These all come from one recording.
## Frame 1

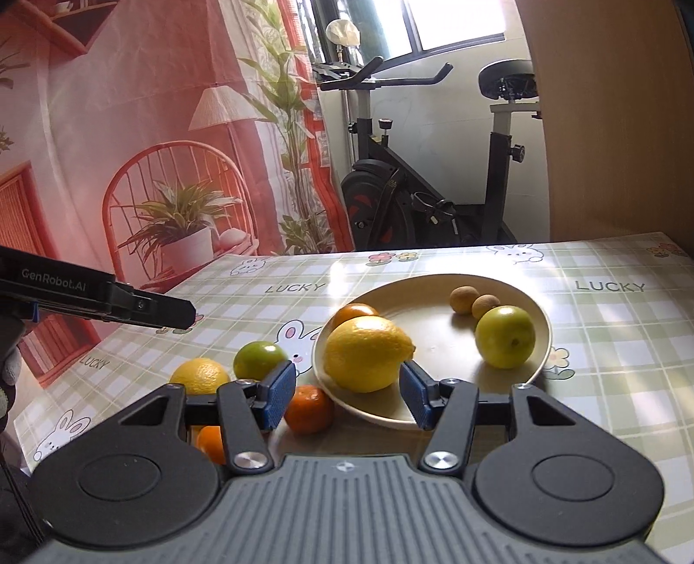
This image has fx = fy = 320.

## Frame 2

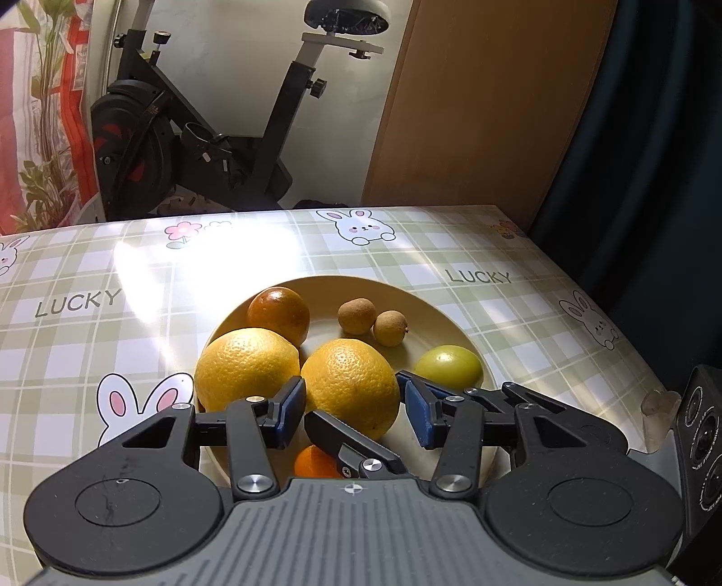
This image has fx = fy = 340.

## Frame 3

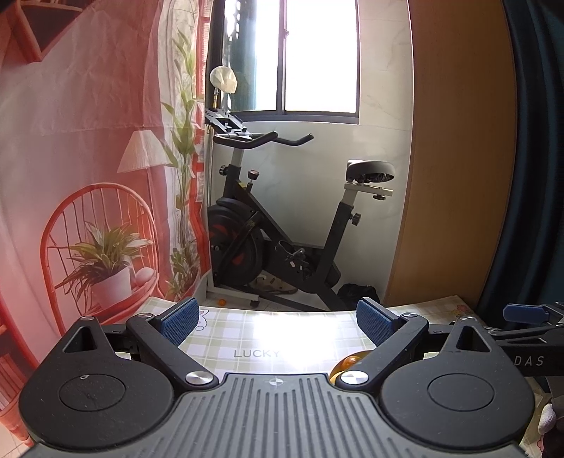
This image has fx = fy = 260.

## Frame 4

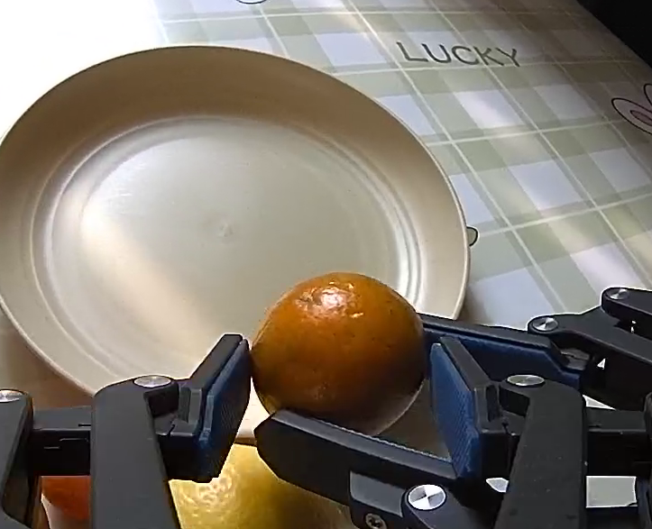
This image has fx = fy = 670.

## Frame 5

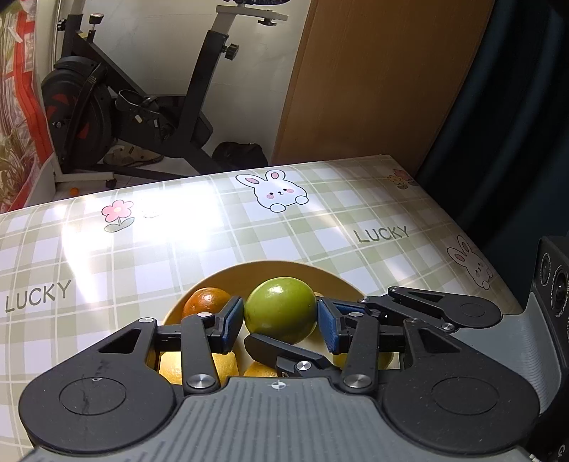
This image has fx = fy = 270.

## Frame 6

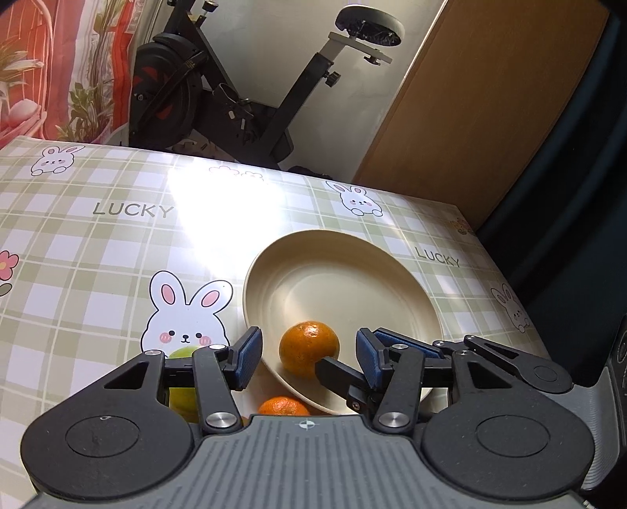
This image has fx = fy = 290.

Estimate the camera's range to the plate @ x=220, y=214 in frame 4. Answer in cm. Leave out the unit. 28.1
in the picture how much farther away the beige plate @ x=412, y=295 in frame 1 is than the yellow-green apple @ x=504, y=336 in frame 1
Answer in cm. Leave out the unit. 12.9
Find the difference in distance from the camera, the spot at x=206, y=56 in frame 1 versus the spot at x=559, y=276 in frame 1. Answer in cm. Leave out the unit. 38.0
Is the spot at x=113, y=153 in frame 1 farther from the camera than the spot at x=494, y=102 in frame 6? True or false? True.
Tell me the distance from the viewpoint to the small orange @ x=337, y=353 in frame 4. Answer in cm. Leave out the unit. 14.4
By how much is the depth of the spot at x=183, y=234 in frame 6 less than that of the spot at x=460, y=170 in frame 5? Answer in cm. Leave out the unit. 15.6
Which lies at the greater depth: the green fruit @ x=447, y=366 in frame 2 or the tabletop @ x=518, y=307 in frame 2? tabletop
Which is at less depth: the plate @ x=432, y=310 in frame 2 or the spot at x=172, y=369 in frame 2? spot at x=172, y=369 in frame 2
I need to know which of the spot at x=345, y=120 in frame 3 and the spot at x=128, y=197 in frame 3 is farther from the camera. spot at x=345, y=120 in frame 3
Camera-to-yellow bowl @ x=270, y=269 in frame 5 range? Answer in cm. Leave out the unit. 22.7
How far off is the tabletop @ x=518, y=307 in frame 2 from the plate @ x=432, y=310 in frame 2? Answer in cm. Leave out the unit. 13.7
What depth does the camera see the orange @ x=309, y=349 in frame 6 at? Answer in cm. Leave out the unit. 18.9
